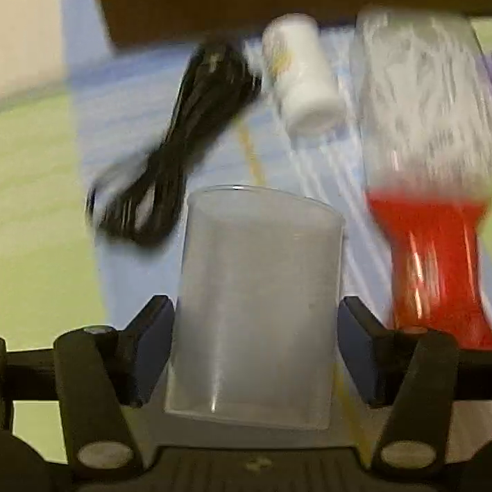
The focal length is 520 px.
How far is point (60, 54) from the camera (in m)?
0.235
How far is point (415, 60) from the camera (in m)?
0.208
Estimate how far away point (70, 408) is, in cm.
7.1
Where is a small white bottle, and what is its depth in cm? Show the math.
Pixel: (304, 84)
Edge pixels: (272, 85), (329, 65)
Span in the image = √((329 - 272)² + (85 - 65)²) = 60 px
Real span ≈ 2.5 cm
Distance = focal length × real span / span in the image = 520 × 2.5 / 60 = 21.7 cm
